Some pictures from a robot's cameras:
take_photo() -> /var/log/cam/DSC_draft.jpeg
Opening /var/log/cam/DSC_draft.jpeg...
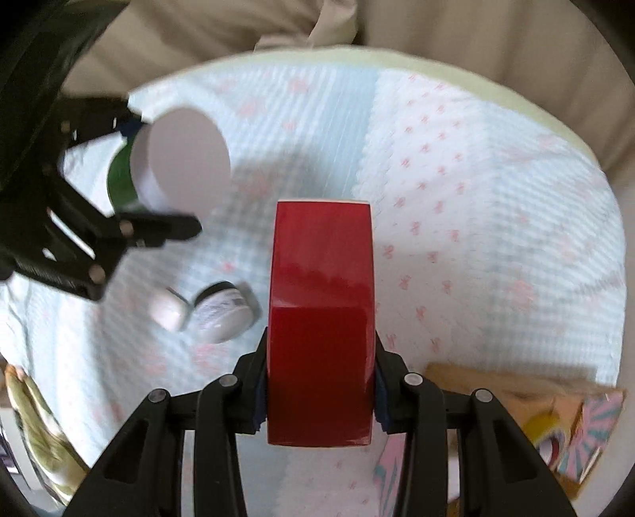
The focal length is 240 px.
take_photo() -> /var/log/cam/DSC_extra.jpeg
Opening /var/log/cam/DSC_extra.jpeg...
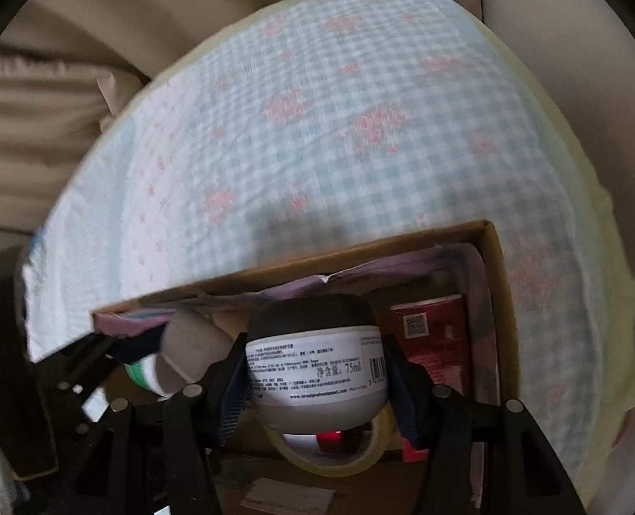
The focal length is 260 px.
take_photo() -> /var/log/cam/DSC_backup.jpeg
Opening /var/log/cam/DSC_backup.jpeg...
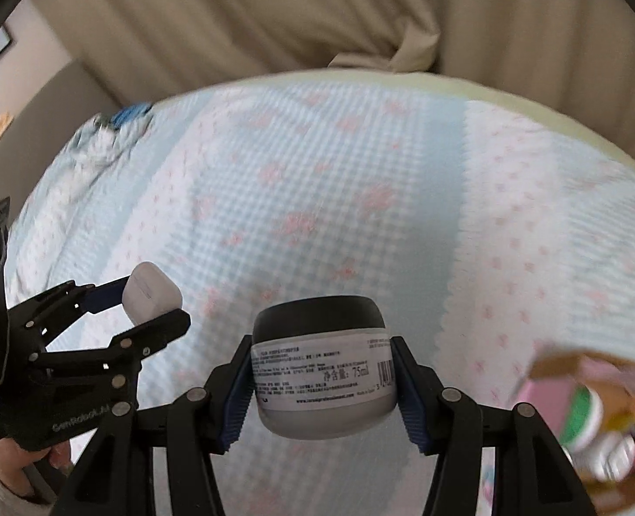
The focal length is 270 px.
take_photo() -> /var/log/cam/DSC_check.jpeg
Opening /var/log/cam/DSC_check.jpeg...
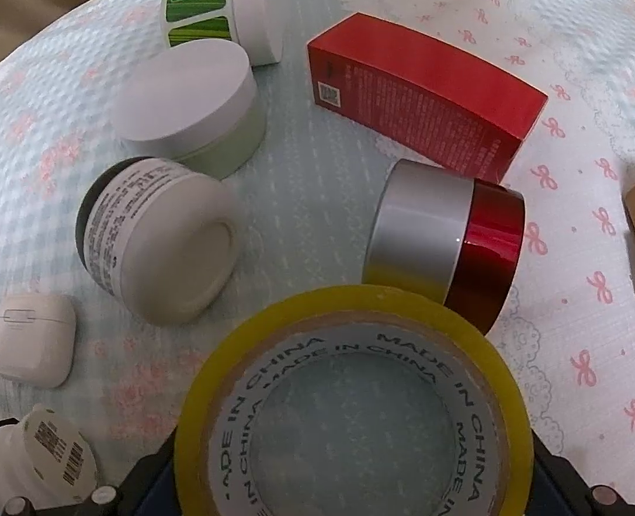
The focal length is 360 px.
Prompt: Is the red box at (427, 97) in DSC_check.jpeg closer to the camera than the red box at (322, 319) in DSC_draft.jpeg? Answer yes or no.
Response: No.

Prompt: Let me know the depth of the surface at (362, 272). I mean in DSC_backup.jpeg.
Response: 292 millimeters.

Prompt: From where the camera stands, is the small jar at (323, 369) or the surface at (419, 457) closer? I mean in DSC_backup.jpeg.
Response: The small jar at (323, 369).

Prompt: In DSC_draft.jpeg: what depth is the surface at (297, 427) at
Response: 81 millimeters.

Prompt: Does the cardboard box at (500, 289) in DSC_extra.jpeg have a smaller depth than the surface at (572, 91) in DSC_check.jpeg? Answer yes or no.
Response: Yes.

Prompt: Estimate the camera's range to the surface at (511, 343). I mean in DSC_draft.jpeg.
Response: 196 millimeters.

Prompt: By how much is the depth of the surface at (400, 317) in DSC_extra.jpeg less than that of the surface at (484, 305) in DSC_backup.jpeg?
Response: 106 millimeters.

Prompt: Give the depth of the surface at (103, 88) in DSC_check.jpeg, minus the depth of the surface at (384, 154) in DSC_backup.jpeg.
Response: -146 millimeters.

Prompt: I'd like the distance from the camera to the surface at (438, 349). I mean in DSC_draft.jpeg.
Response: 209 millimeters.

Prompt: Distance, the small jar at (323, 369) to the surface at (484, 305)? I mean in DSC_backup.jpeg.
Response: 241 millimeters.

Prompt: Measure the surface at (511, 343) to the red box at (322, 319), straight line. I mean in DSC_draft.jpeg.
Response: 244 millimeters.

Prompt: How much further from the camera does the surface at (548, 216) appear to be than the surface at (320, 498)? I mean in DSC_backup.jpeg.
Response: 67 millimeters.

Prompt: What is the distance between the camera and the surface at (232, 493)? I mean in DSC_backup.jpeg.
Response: 206 millimeters.

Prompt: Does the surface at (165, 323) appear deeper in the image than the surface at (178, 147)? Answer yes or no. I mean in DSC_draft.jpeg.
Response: Yes.

